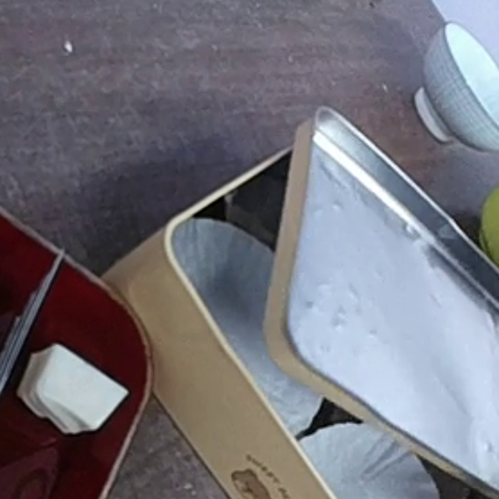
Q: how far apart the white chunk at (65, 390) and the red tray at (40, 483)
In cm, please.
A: About 3.6 cm
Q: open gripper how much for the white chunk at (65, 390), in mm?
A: About 29 mm
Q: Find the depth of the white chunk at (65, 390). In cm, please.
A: About 17.4 cm
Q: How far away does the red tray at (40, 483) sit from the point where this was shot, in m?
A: About 0.184 m
